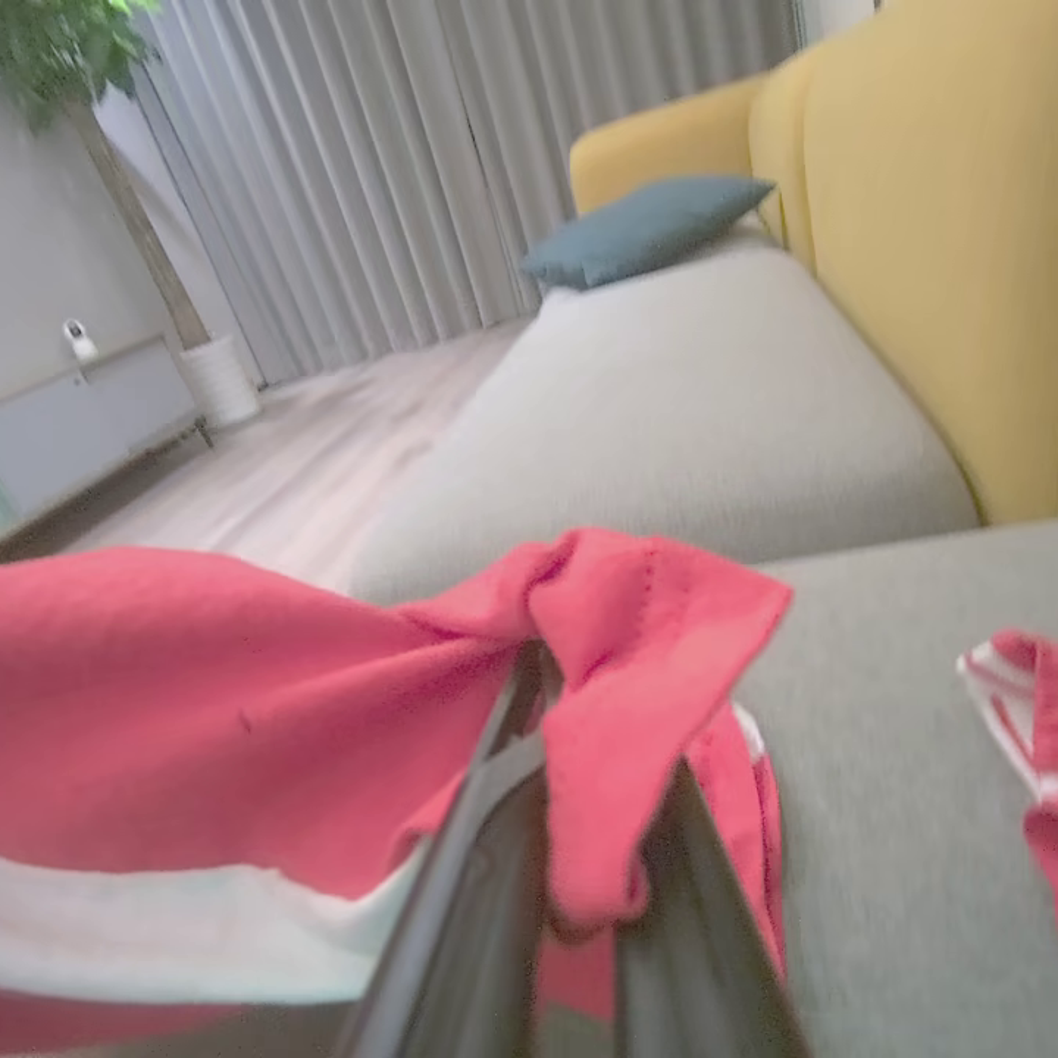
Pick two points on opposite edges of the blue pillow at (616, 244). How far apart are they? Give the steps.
Physical span ≈ 51.6 cm
Endpoints: (540, 281), (752, 179)
Span in the image = √((752 − 540)² + (281 − 179)²) = 235 px
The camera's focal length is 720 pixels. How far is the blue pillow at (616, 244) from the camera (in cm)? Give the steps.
Distance = focal length × physical span ÷ span in the image = 720 × 51.6 ÷ 235 = 158.1 cm
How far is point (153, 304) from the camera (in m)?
3.204
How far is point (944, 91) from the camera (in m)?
0.535
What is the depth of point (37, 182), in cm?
274.5
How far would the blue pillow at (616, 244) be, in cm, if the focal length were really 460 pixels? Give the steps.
Distance = focal length × physical span ÷ span in the image = 460 × 51.6 ÷ 235 = 101.0 cm
